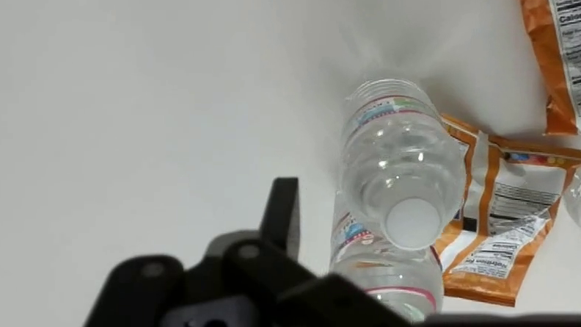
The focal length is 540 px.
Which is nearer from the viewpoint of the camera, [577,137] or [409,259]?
[409,259]

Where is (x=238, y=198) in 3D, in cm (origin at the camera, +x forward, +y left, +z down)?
(44.5, 4.1, 2.8)

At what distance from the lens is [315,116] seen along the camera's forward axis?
16.33 inches

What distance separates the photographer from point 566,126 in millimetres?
375

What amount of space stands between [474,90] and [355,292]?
1.100 feet

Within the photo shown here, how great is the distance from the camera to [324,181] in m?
0.433

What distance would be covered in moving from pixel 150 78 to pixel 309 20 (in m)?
0.128

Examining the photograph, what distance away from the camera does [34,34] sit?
416mm

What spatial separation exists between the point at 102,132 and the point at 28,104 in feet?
0.190

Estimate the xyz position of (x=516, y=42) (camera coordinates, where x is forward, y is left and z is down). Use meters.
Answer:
(0.379, -0.166, -0.089)

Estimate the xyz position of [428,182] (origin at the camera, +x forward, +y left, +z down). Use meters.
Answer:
(0.231, -0.060, 0.008)

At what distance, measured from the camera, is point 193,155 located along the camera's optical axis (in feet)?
1.431

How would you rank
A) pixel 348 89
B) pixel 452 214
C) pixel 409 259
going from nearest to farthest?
pixel 452 214, pixel 409 259, pixel 348 89

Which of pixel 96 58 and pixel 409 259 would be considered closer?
pixel 409 259

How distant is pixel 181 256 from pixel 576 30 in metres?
0.355

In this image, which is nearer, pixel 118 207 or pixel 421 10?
pixel 421 10

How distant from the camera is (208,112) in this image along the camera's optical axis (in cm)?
42.3

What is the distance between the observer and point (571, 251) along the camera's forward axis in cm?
43.2

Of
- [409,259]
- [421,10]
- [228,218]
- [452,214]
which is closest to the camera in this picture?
[452,214]

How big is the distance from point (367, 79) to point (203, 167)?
14.8 cm

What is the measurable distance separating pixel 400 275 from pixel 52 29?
31.3 cm

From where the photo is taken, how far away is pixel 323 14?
38.8 cm

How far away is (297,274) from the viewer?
0.108 m
